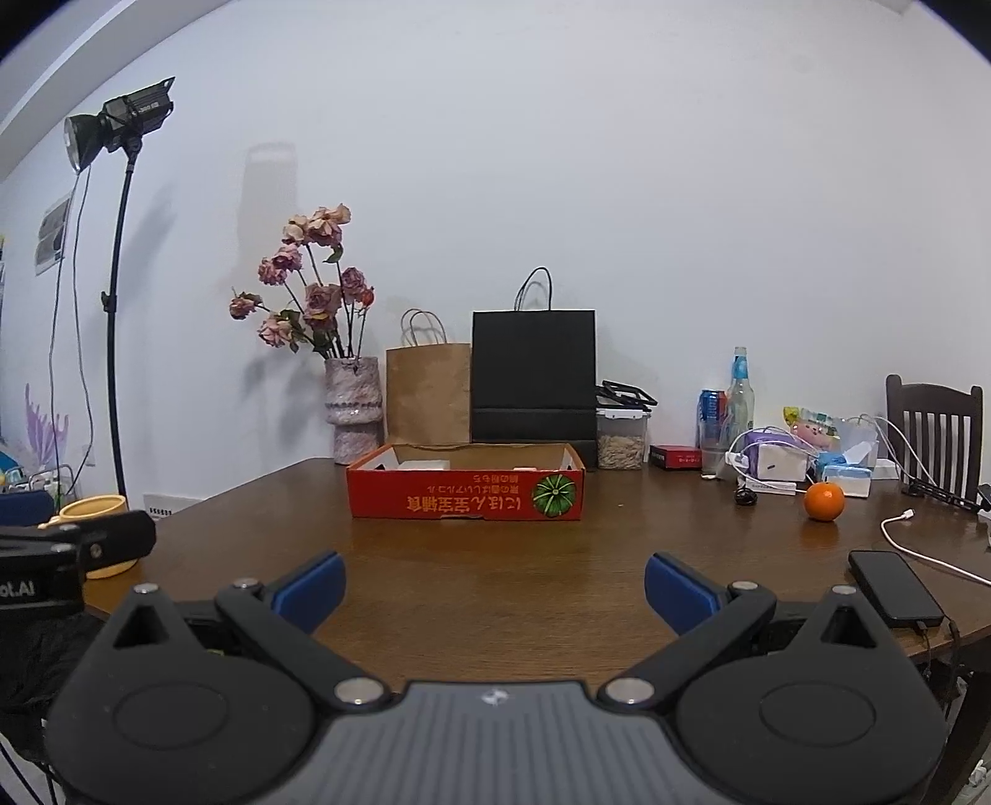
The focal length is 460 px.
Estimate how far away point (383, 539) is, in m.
0.560
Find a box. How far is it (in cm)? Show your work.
Position in the image: (490, 482)
Opposite edges: (347, 482), (583, 482)
Size in the image = 583 - 347 = 236 px
Physical size: about 32.8 cm
Distance = focal length * physical size / size in the image = 460 * 32.8 / 236 = 63.9 cm
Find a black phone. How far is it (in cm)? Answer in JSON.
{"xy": [886, 566], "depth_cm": 35.7}
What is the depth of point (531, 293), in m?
1.006
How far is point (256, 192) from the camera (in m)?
1.054
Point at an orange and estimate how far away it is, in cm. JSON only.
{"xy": [824, 498], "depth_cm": 54.2}
